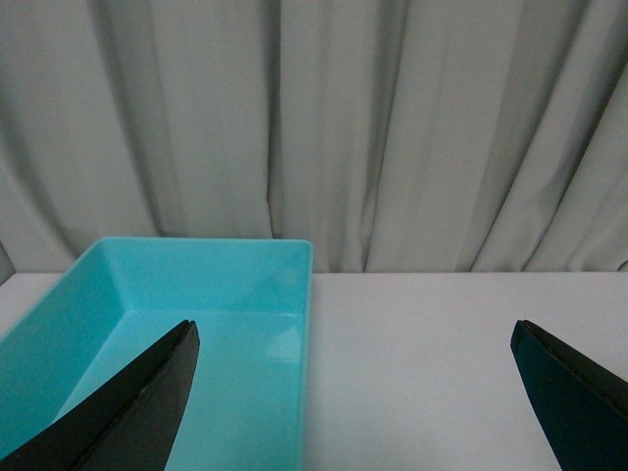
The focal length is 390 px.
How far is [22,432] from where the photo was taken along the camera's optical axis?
1.051 feet

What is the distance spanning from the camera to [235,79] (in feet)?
1.237

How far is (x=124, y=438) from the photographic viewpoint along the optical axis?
0.224 ft

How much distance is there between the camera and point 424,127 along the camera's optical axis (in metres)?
0.411

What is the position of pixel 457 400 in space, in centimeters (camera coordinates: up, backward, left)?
(-15.5, -37.9, -14.0)

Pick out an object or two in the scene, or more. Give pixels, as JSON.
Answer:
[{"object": "turquoise bin", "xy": [197, 257]}]

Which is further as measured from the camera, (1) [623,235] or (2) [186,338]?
(1) [623,235]

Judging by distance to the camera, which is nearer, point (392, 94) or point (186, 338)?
point (186, 338)

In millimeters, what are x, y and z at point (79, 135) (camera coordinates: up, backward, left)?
(110, -406, 244)

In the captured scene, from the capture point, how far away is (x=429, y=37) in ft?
1.175

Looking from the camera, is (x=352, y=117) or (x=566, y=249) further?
(x=566, y=249)

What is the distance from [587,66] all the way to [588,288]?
0.979 ft

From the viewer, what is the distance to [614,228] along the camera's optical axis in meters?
0.509

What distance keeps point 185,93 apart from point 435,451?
405mm

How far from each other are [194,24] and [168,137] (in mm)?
123

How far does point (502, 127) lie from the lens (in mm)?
434

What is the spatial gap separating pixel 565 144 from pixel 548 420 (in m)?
0.453

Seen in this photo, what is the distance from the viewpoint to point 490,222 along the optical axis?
20.07 inches
